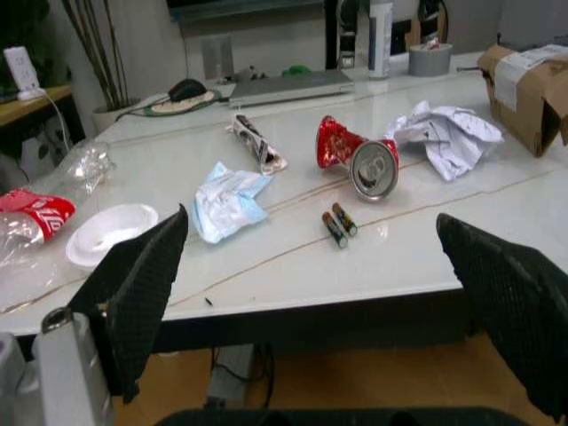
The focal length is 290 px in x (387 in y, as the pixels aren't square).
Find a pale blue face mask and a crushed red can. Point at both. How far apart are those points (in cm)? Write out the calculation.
Pale blue face mask: pixel (224, 208), depth ≈ 34.0 cm
Crushed red can: pixel (371, 160), depth ≈ 33.0 cm
Difference across the image ≈ 17.6 cm
Depth difference = 34.0 - 33.0 = 1.0 cm
Total distance = sqrt(difference across the image^2 + depth difference^2) = sqrt(17.6^2 + 1.0^2) = 17.6 cm
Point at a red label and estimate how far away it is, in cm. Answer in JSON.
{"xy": [50, 212], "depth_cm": 33.9}
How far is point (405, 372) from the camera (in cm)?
105.2
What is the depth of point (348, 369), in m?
1.08
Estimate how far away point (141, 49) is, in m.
2.39
